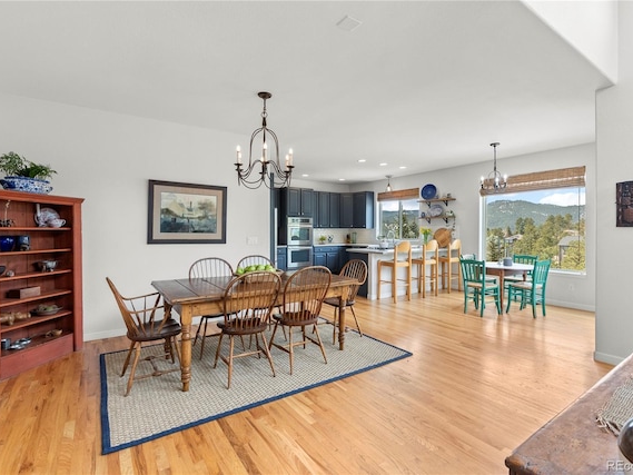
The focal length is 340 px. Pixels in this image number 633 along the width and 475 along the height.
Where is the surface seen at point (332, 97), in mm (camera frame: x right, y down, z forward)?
(160, -1414, 3400)

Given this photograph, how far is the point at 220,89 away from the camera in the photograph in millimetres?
3251

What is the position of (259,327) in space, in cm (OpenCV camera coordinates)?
(-47, 76, 284)

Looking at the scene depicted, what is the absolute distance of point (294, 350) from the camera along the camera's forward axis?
11.4ft

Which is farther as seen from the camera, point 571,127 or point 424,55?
point 571,127

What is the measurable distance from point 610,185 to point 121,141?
16.6 feet

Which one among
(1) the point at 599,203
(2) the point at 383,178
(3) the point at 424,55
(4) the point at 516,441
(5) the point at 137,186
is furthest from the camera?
(2) the point at 383,178

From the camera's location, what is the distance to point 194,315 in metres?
2.69

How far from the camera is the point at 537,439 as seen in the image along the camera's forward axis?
0.70 metres

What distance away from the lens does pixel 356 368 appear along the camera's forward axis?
3.00 meters

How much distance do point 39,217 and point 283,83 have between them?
2643 millimetres

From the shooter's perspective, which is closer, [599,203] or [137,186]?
[599,203]

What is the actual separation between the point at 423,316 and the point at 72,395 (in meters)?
4.06

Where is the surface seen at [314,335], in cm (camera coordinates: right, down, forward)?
(-2, 116, 398)

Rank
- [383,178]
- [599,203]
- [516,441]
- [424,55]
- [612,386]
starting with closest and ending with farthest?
[612,386], [516,441], [424,55], [599,203], [383,178]

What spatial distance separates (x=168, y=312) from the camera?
9.20 feet

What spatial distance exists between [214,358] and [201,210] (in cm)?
198

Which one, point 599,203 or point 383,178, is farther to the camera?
point 383,178

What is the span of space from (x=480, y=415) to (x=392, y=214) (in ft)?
21.9

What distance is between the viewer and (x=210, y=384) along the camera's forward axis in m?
2.72

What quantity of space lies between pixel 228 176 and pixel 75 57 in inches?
84.6

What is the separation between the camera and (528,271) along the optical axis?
15.7ft

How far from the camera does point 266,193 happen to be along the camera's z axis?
16.2 feet
